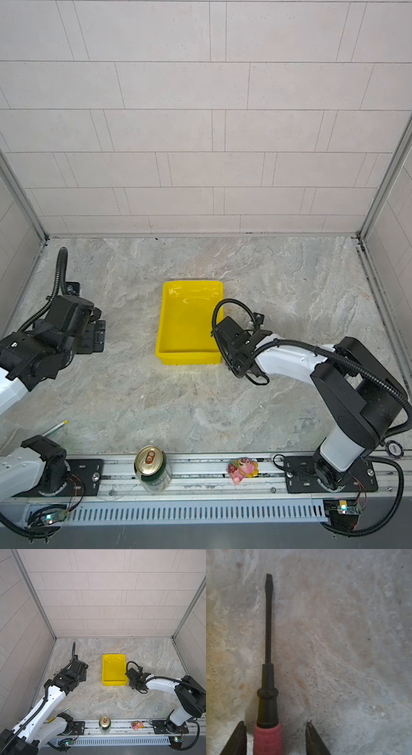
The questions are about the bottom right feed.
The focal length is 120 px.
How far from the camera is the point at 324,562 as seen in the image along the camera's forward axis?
0.10 m

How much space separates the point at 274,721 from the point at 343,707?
0.06 metres

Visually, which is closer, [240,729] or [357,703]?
[240,729]

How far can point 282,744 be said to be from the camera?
0.10 meters

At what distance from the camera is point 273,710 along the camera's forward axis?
0.275 feet

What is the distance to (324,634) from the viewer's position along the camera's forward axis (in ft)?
0.33

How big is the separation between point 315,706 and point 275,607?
0.268 ft

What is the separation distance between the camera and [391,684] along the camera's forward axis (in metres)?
0.11

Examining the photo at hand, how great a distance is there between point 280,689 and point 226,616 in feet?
0.23

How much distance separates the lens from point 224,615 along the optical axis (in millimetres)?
90

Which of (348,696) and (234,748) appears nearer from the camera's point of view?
(234,748)

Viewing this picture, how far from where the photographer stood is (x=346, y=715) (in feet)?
0.34

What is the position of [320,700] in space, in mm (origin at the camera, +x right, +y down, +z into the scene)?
(8, 37, 101)

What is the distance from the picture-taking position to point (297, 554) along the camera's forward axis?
0.326ft

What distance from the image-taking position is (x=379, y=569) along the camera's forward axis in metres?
0.11

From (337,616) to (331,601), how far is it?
0.039 feet

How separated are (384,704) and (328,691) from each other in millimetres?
44

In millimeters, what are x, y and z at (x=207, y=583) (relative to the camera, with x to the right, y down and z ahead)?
(-83, -54, 88)

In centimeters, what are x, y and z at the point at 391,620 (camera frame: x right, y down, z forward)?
(6.0, -2.2, 10.9)

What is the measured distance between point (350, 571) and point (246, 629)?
0.299 ft

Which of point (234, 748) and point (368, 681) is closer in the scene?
point (234, 748)
